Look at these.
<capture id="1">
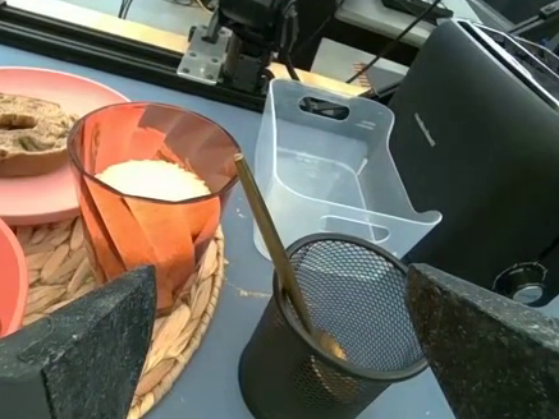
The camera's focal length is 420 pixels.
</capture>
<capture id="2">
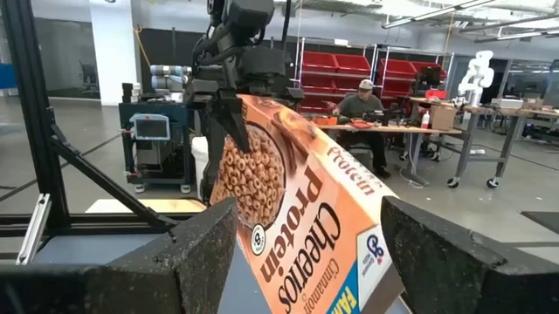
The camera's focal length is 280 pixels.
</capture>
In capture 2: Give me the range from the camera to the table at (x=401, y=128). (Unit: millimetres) 3121
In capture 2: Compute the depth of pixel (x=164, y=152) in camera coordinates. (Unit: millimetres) 2654
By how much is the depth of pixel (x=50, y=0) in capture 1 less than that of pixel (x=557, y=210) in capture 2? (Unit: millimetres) 2367
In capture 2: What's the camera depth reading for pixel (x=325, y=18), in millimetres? 4584
